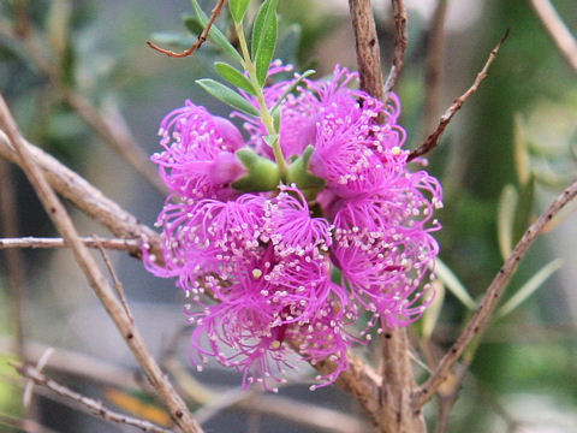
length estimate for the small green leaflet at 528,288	14 millimeters
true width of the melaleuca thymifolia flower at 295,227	41 millimeters
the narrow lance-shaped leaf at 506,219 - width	3 millimeters
